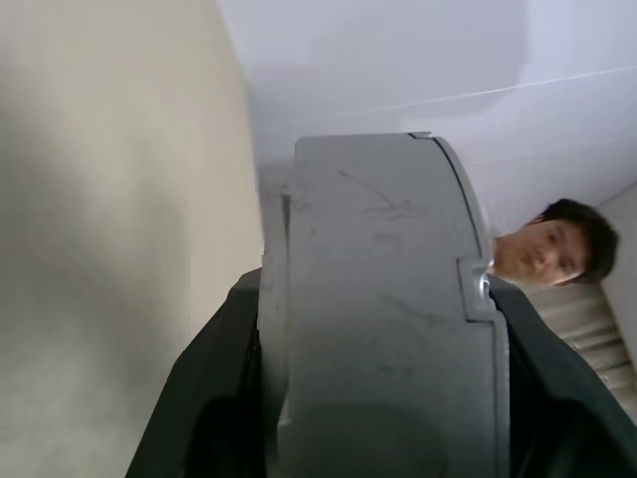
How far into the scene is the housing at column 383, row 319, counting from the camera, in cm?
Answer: 6.0 cm.
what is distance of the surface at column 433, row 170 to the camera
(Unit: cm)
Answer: It's about 7.7 cm away.
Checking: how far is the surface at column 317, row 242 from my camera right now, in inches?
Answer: Looks like 2.6 in.
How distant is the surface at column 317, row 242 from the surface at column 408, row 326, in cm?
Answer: Best guess: 2.0 cm.
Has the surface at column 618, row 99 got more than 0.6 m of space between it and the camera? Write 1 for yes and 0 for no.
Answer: 1
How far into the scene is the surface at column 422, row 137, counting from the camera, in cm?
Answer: Approximately 8.6 cm.
